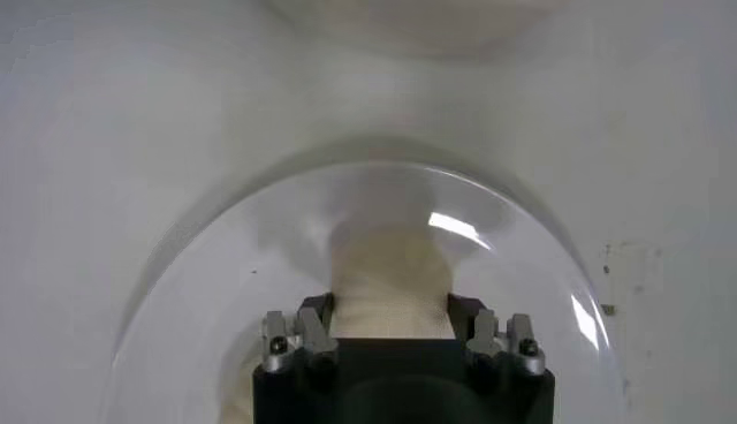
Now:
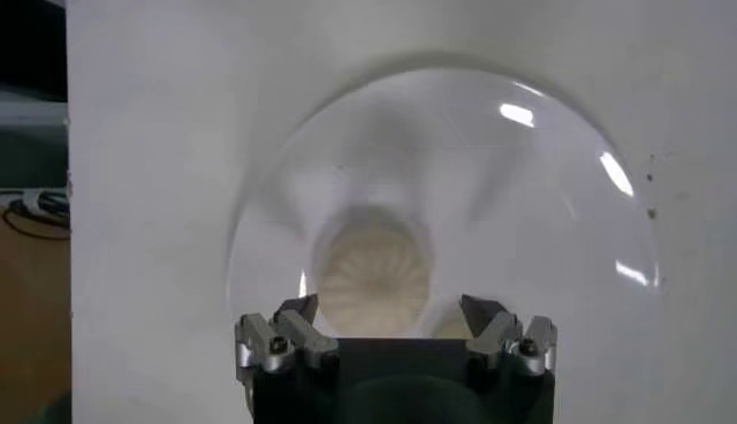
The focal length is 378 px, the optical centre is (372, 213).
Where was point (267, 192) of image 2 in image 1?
[168, 305]
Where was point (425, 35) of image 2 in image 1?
[360, 118]
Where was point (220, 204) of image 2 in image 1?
[115, 313]
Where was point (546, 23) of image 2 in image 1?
[492, 106]
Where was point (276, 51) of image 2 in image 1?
[190, 135]
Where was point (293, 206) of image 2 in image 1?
[200, 319]
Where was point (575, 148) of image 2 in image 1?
[525, 244]
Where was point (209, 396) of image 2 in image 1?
out of view
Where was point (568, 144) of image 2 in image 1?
[517, 240]
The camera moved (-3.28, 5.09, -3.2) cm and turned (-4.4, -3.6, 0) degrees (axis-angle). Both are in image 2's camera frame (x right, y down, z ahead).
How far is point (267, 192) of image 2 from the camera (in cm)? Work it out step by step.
Match in image 1: (168, 305)
Lens distortion: small
Corrected for the turn = (168, 305) rotated by (4.4, 3.6, 0) degrees = (200, 272)
Shift in y = 272 - 192 = 80 px
Pixels from centre = 272 - 213 = 59 px
Depth = (focal length * move down - pixels from centre * move ahead) / shift = (378 * 5.09 - 59 * (-3.2)) / 80 = (1924.02 - (-188.8)) / 80 = 2112.82 / 80 = 26.4 cm
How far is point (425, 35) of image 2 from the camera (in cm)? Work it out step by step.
Match in image 1: (360, 118)
Lens distortion: small
Corrected for the turn = (360, 118) rotated by (4.4, 3.6, 0) degrees = (384, 86)
Shift in y = 86 - 35 = 51 px
Pixels from centre = 86 - 213 = -127 px
Depth = (focal length * move down - pixels from centre * move ahead) / shift = (378 * 5.09 - (-127) * (-3.2)) / 51 = (1924.02 - 406.4) / 51 = 1517.62 / 51 = 29.8 cm
